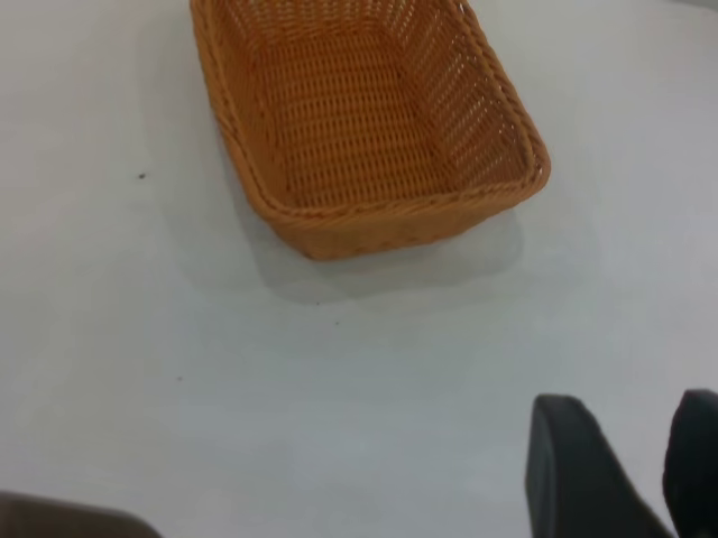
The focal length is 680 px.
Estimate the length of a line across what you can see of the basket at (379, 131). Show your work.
Physical size ~ 20.0 cm
Opposite edges: (223, 136), (512, 86)
Size in pixels = sqrt((512 - 223)**2 + (136 - 86)**2) = 293 px
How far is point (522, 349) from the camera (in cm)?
47.5
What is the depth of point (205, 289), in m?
0.482
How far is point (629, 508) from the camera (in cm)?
8.9
